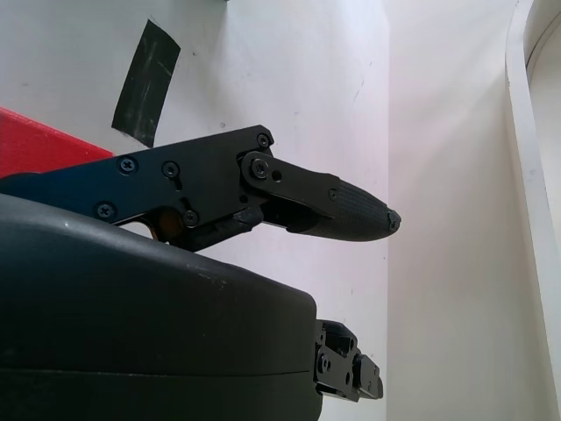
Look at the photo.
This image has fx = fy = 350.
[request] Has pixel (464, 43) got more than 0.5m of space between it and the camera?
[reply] yes
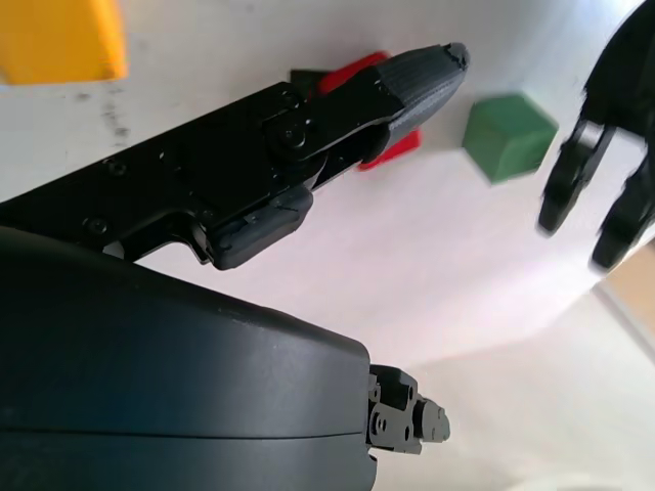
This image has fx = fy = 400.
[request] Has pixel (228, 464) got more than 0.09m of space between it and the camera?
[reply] no
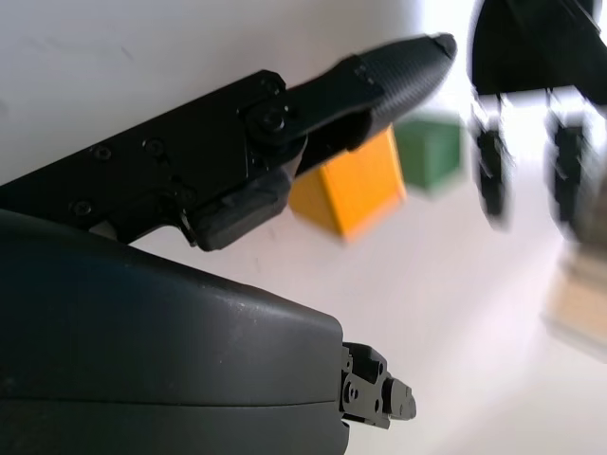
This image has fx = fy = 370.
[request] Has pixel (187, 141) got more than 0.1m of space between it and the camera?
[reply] no
